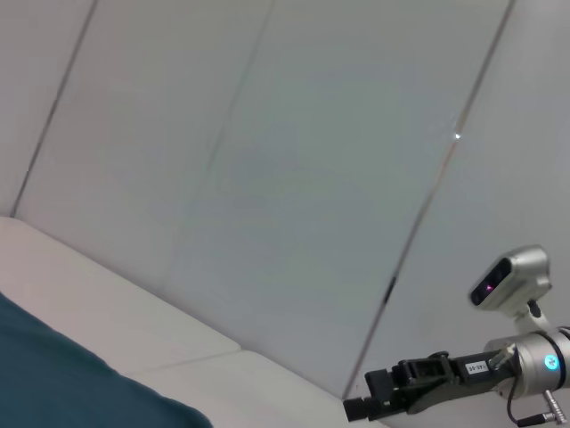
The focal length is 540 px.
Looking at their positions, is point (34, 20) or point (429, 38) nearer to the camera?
point (429, 38)

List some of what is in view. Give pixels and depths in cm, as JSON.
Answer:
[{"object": "white panelled wall", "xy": [294, 178], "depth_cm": 91.3}]

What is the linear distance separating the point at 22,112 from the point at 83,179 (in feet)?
0.560

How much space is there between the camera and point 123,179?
3.456ft

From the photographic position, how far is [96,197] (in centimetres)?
107.4

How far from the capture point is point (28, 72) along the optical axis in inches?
41.25

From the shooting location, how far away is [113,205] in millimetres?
1058

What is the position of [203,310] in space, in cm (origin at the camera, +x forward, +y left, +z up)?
(95.5, 13.4, -16.3)

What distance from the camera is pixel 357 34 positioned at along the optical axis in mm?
895

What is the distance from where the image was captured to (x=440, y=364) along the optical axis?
1.619ft

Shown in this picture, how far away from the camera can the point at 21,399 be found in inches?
18.97

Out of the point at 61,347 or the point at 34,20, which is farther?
the point at 34,20

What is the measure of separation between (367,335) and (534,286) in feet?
1.063

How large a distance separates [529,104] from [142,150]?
671 mm

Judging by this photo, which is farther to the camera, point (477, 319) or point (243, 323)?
point (243, 323)

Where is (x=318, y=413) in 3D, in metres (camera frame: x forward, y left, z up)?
(0.741, -0.052, -0.265)

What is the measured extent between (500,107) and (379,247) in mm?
268

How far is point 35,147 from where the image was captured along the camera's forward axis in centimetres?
112.6
